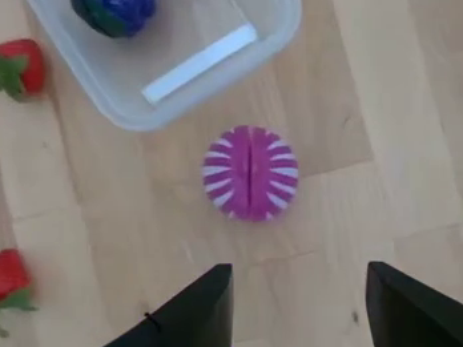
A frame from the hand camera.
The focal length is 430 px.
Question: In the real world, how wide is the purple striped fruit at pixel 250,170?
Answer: 2 in or so.

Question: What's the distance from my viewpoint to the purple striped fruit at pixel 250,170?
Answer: It's about 9 in away.

